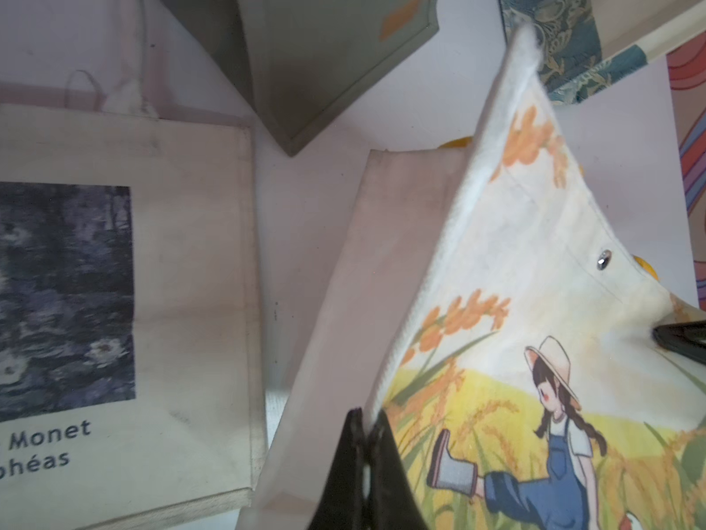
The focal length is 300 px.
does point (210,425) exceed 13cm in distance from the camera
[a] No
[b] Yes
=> b
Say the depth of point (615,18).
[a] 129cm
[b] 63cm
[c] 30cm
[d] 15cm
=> c
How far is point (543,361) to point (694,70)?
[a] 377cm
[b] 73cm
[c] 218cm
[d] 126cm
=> b
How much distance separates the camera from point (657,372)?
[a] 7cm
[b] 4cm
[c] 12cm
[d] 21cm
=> d
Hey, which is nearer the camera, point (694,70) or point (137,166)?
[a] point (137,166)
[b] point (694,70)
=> a
